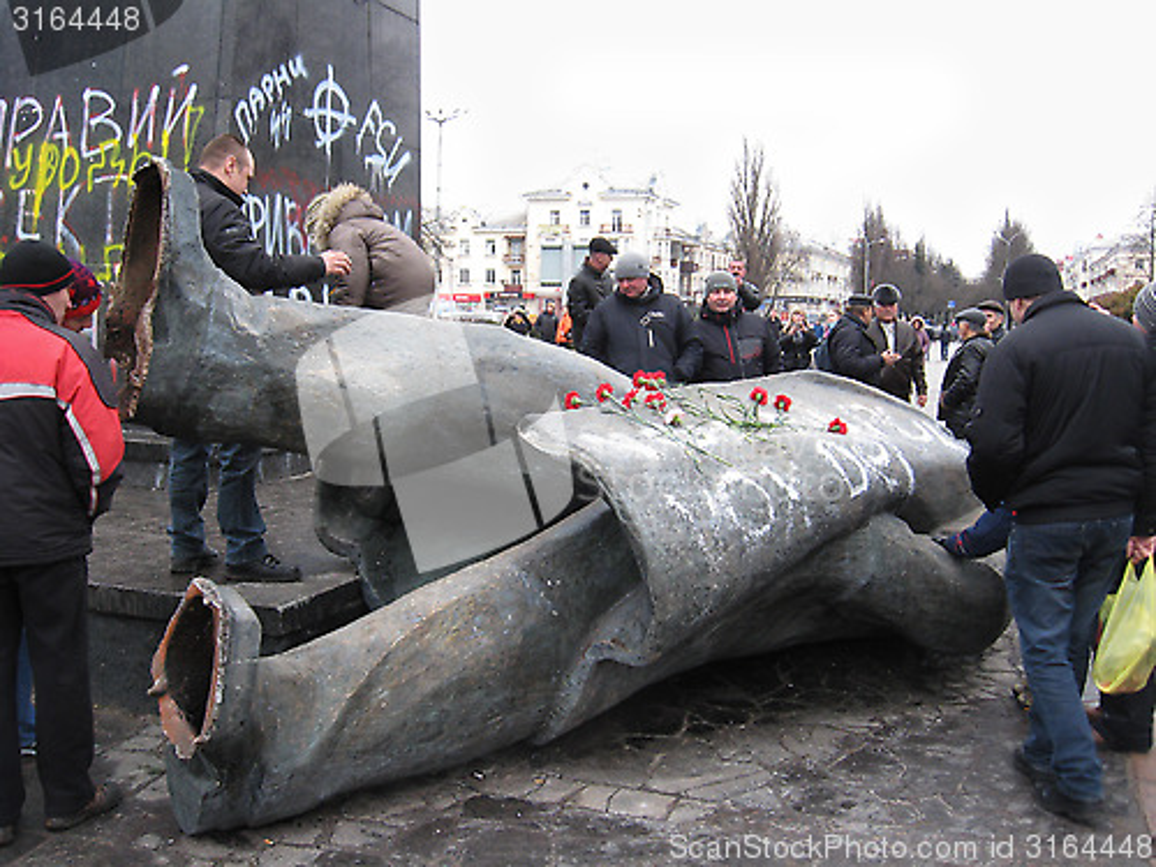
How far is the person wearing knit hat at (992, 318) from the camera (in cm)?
838.7
